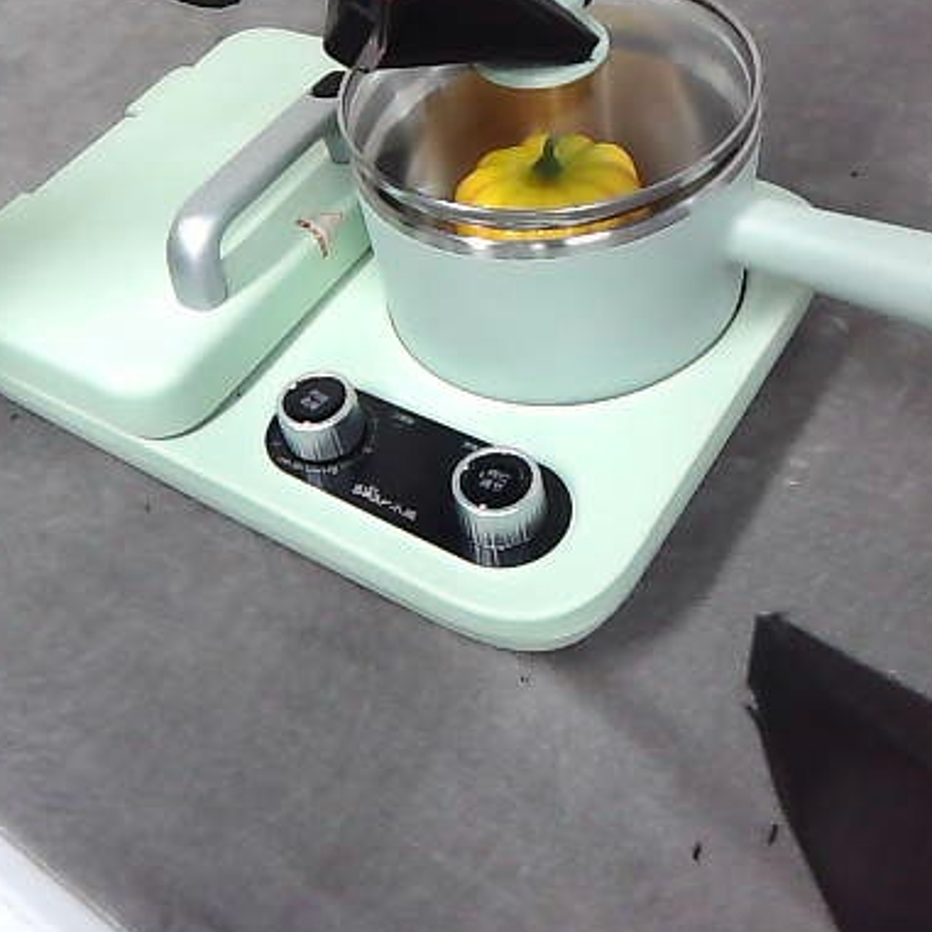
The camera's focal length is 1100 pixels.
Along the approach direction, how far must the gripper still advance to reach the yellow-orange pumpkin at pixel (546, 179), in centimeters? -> around 34.4 cm
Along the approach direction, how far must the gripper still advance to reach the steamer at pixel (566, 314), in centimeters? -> around 28.4 cm
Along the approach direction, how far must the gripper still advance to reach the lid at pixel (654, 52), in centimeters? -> around 36.5 cm
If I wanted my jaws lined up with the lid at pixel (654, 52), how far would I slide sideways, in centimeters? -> 12.7 cm to the right
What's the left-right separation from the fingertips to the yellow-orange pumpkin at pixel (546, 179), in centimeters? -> 8.4 cm to the right
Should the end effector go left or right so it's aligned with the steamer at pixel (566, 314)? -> right
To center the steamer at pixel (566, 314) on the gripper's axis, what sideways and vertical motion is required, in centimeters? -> 8.3 cm to the right; 4.8 cm down
